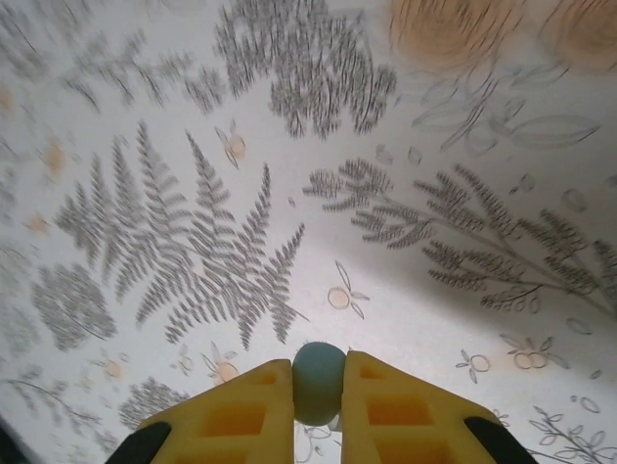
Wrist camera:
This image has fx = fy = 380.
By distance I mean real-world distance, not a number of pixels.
The spot at pixel (x=407, y=303) lies at a distance from the spot at pixel (x=236, y=373) of about 8.5 centimeters.
The depth of the spot at pixel (x=407, y=303) is 13.3 centimeters.
The distance from the camera to the spot at pixel (x=166, y=280) comes out to 18.3 centimeters.
The depth at the spot at pixel (x=198, y=28) is 16.1 centimeters.
Comparing how far the spot at pixel (x=358, y=306) and the spot at pixel (x=133, y=39) are from the camera, the nearer is the spot at pixel (x=358, y=306).
Looking at the spot at pixel (x=328, y=93) and the spot at pixel (x=236, y=373), the one further back is the spot at pixel (x=236, y=373).
